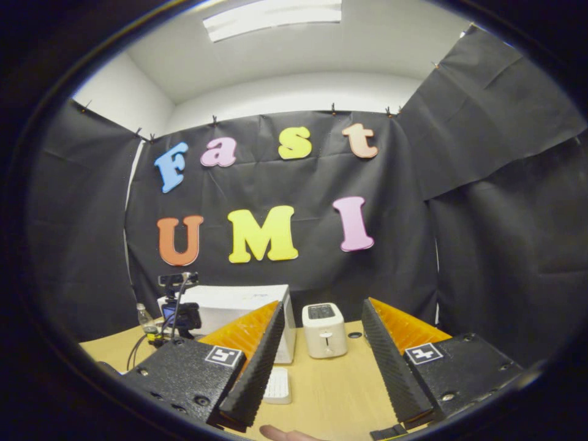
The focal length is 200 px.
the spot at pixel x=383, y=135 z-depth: 42 in
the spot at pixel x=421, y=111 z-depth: 31 in
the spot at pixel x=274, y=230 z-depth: 40 in
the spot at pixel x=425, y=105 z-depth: 29 in
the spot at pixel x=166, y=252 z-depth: 37 in
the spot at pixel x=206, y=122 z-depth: 47 in
